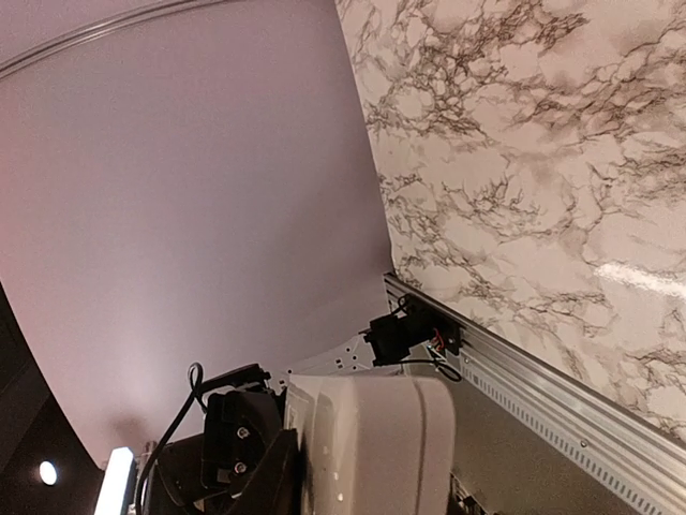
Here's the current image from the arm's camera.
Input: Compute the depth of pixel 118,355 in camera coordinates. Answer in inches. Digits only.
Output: 29.6
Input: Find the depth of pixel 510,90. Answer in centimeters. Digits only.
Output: 34.6
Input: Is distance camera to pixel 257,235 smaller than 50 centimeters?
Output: No
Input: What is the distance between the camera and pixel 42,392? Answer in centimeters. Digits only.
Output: 217.8
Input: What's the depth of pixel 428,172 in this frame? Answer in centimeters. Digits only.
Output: 57.3
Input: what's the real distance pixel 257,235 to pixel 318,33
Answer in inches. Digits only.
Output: 19.2
